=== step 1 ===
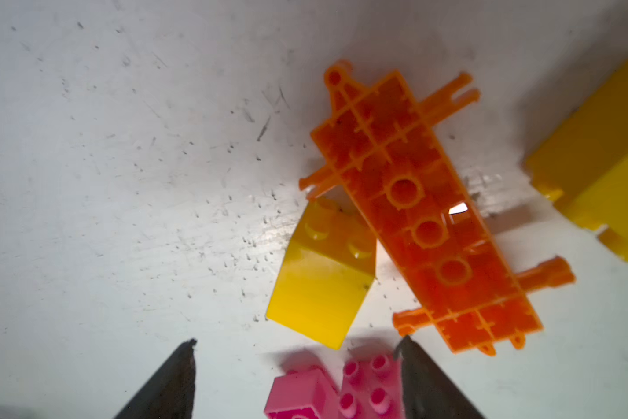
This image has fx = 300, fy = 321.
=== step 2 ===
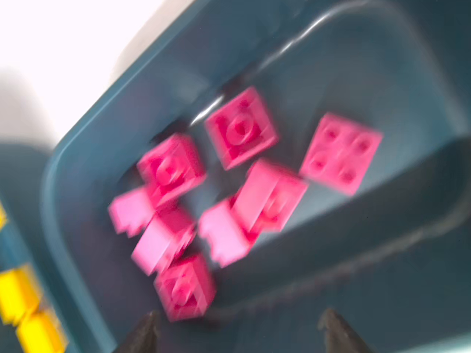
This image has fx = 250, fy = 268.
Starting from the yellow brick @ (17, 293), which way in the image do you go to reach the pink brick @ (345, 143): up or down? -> up
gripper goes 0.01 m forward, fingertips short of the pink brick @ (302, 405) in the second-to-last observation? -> Yes
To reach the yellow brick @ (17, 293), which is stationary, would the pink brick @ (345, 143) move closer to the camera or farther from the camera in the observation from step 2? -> farther
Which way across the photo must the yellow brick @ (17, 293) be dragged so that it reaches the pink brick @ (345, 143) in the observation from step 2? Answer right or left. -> right
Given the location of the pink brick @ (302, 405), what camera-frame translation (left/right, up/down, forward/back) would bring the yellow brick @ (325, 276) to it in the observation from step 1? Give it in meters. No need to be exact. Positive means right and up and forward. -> -0.01, -0.07, 0.04
